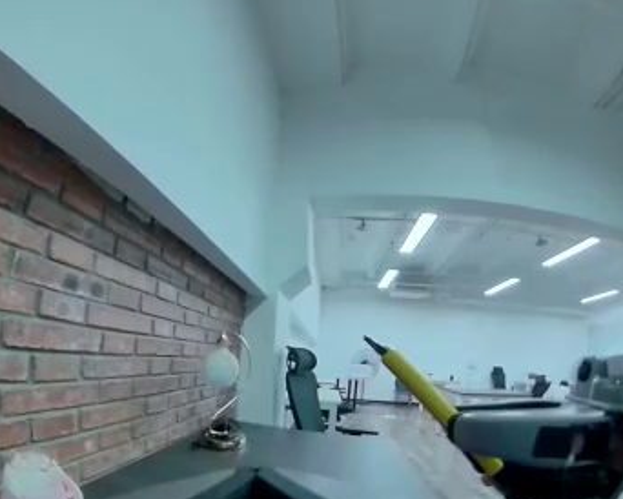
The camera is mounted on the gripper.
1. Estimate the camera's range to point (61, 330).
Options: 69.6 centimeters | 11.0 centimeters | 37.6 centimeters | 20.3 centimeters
37.6 centimeters
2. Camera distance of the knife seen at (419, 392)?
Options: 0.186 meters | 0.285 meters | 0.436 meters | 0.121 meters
0.186 meters
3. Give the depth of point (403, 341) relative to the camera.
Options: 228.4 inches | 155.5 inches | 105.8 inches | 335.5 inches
228.4 inches
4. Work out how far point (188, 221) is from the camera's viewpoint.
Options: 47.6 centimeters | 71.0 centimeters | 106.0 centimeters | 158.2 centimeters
71.0 centimeters
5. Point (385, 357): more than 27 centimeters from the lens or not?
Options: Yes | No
No
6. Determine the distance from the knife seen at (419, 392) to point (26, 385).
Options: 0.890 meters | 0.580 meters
0.580 meters
